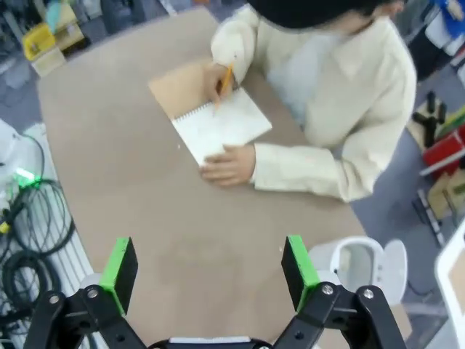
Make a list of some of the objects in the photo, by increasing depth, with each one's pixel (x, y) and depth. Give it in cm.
- white plastic bin: [357, 262], 51.6 cm
- spiral notebook: [204, 131], 62.2 cm
- red box: [445, 147], 153.2 cm

